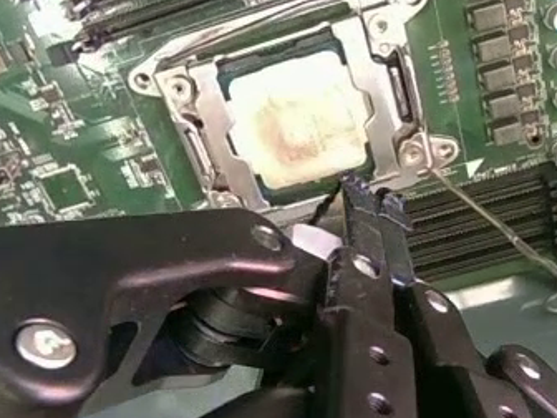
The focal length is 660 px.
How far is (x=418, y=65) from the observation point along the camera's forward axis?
22.4cm

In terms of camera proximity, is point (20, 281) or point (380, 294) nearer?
point (20, 281)

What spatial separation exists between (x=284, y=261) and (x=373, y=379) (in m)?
0.034

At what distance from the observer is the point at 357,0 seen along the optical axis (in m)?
0.213

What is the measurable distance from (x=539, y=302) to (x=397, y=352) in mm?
181

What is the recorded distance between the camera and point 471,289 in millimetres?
266

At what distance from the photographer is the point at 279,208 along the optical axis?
245 mm

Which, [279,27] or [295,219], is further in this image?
[295,219]

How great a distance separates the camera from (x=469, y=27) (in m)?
0.217

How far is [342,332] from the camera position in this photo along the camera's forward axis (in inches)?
3.67

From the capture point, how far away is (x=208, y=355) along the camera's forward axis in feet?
0.351

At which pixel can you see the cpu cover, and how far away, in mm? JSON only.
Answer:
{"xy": [392, 87], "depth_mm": 221}

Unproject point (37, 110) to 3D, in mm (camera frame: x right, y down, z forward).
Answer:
(-84, -34, 236)

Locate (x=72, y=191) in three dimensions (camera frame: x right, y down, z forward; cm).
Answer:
(-7.7, -0.6, 25.0)

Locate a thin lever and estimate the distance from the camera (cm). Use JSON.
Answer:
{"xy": [511, 236], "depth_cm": 24.9}

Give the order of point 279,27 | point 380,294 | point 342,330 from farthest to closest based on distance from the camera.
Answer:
point 279,27, point 380,294, point 342,330

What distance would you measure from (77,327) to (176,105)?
162 mm

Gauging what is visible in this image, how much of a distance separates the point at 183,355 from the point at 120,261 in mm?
25

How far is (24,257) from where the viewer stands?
0.081 meters
